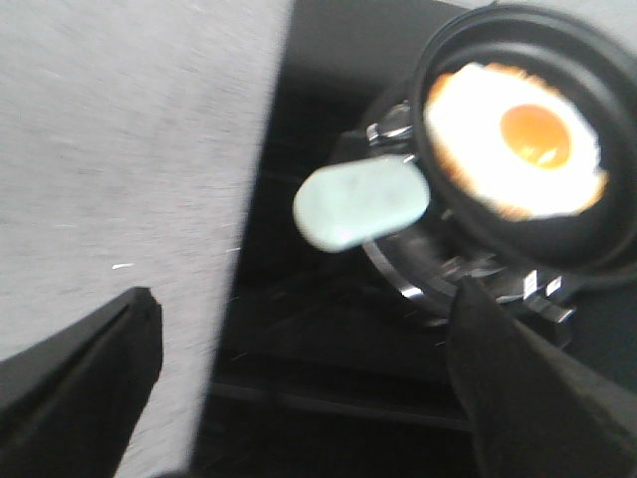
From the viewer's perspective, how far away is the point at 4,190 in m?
0.273

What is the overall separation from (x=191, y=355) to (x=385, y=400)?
0.111m

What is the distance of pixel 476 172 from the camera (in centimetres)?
26.4

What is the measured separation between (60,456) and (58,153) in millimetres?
256

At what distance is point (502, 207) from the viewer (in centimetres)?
26.1

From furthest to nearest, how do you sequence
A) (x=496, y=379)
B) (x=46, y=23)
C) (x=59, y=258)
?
(x=46, y=23)
(x=59, y=258)
(x=496, y=379)

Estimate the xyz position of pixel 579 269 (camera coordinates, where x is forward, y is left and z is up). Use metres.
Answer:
(0.253, -0.134, -0.027)

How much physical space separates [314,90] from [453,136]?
0.392ft

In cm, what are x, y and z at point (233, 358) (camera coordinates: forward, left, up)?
(26.6, 4.7, -7.7)

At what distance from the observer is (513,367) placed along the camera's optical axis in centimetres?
8.6

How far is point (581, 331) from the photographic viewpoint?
1.077ft

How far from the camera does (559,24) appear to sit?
0.301m

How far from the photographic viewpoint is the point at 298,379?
10.65 inches

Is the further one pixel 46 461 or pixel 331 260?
pixel 331 260

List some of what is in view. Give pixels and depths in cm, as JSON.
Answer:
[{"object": "fried egg", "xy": [513, 138], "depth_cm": 27.6}, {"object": "pan", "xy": [556, 234], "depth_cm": 26.7}, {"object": "pale green handle", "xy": [360, 206], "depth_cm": 19.2}]

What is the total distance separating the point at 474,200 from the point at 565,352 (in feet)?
0.459

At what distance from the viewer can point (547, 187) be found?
0.890 feet

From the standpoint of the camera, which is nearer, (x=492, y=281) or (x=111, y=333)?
(x=111, y=333)
